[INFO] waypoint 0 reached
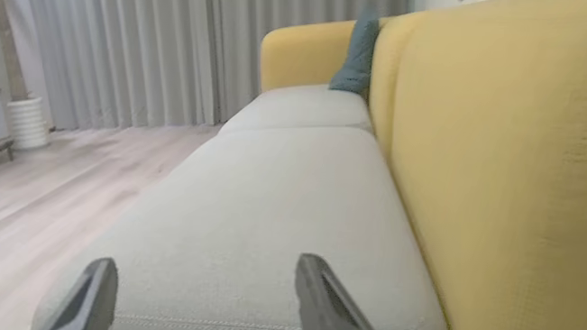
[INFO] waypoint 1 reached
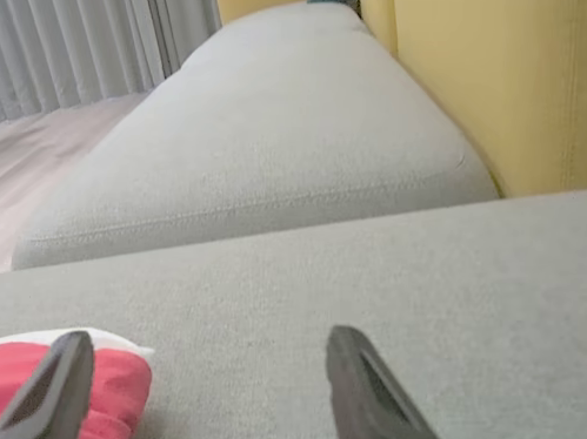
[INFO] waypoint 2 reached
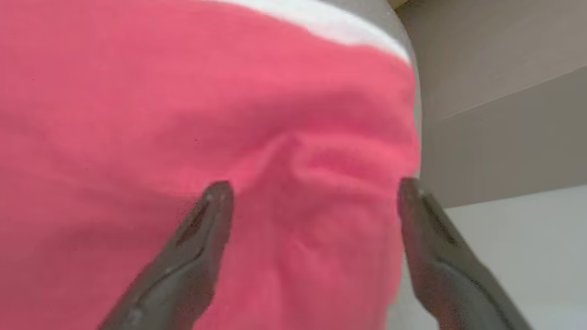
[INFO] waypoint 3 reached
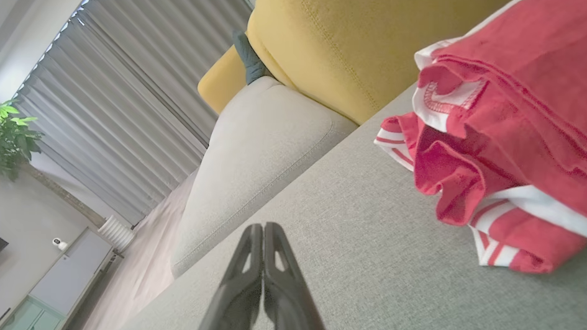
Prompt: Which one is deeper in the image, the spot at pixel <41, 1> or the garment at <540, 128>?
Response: spot at pixel <41, 1>

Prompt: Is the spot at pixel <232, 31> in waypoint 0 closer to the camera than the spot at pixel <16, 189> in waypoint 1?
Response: No.

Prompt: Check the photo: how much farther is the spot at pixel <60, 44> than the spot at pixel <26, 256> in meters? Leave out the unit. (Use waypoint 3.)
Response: 0.86

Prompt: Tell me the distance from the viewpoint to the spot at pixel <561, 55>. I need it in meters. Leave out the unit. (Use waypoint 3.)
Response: 0.15

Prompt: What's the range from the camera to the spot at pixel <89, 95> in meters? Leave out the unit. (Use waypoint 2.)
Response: 0.16

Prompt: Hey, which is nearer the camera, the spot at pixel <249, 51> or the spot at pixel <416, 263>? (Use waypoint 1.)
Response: spot at pixel <416, 263>

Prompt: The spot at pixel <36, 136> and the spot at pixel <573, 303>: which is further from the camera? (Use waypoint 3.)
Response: spot at pixel <36, 136>

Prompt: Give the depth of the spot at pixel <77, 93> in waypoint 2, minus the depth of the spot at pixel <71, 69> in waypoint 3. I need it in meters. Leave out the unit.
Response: -3.18

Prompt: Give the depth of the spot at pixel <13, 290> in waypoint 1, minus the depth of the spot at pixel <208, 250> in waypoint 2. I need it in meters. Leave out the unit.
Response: 0.33

